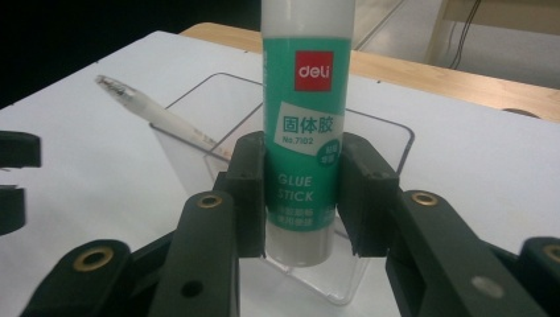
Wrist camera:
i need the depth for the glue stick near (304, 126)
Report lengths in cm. 7.2 cm
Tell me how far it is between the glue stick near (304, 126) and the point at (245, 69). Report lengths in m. 0.345 m
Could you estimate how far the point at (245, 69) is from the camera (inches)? 15.5 in
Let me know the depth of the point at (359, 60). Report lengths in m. 0.424 m
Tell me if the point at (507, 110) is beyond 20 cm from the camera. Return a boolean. True
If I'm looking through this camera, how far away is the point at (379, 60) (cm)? 42.1 cm
